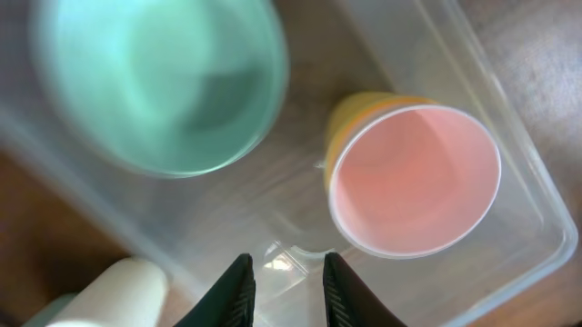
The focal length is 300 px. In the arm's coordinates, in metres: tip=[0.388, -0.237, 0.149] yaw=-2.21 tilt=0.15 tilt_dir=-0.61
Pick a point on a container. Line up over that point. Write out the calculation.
Container: at (398, 45)
Where the gripper would land: (292, 148)
Gap right in the picture ~ 0.079 m
Gap up in the picture ~ 0.080 m
Picture right, in the arm's axes = (cos(yaw), sin(yaw)) = (cos(-2.21), sin(-2.21)) = (-0.597, -0.803)
Picture up, in the arm's axes = (-sin(yaw), cos(yaw)) = (0.803, -0.597)
Move = gap right * picture right + gap up * picture up = 0.079 * (-0.597, -0.803) + 0.080 * (0.803, -0.597) = (0.017, -0.111) m
New position = tip + move = (0.388, -0.237) + (0.017, -0.111) = (0.405, -0.348) m
Distance to move = sqrt(0.017**2 + (-0.111)**2) = 0.112 m
Lined up already (within 0.02 m)? 0.112 >= 0.02, so no
